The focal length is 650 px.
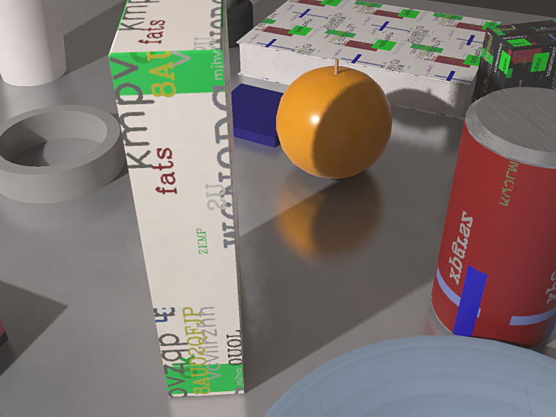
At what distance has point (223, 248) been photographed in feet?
0.855

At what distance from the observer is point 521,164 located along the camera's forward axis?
268 millimetres

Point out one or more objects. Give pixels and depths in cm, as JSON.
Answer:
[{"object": "book", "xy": [375, 46], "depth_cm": 56.6}, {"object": "box", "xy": [184, 184], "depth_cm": 24.1}, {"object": "can", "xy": [502, 222], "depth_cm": 28.8}]

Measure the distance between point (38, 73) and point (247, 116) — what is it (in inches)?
7.89

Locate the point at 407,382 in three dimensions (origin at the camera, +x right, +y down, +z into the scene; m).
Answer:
(0.061, 0.082, 0.307)

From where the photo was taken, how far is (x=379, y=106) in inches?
16.72

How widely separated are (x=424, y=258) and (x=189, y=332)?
168mm

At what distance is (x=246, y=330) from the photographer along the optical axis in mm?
351

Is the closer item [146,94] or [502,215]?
[146,94]

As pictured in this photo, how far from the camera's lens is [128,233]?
417 millimetres

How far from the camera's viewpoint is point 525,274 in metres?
0.299

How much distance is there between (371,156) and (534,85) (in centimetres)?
12.6

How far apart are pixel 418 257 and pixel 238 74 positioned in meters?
0.279

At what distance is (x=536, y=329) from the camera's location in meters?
0.325

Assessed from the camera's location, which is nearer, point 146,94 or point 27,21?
point 146,94

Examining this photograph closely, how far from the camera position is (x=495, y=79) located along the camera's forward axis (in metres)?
0.453

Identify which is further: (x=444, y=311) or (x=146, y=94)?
(x=444, y=311)

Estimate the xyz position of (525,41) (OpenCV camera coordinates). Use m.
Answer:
(0.164, -0.111, 0.434)
